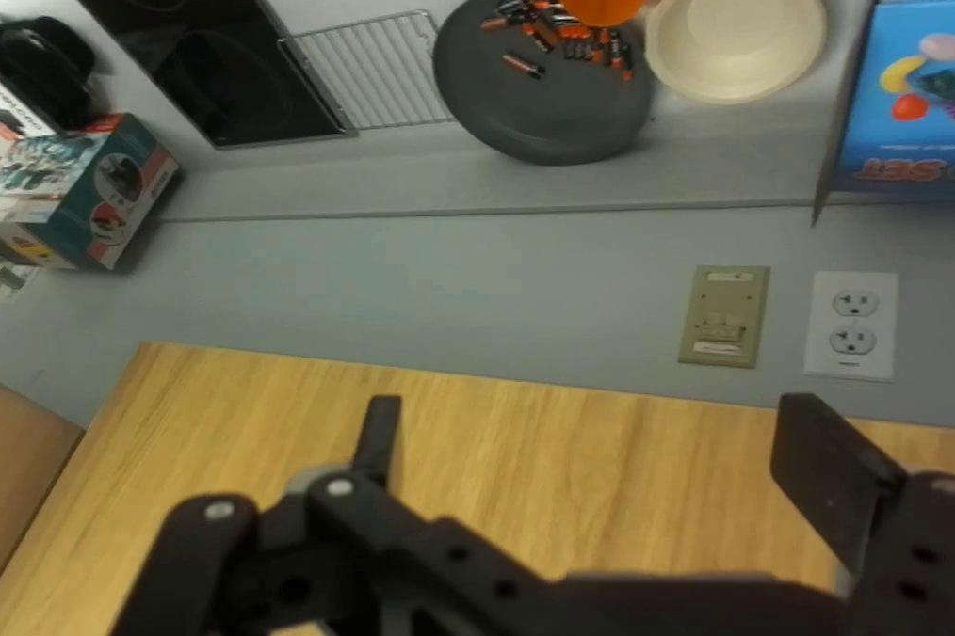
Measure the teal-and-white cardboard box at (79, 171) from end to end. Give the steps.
Real size ≈ 33.5 cm
Edge pixels: (17, 263), (119, 114)
Size in the image = √((119 − 17)² + (263 − 114)²) = 181 px
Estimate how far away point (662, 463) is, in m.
0.262
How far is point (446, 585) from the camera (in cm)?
8.6
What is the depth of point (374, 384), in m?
0.347
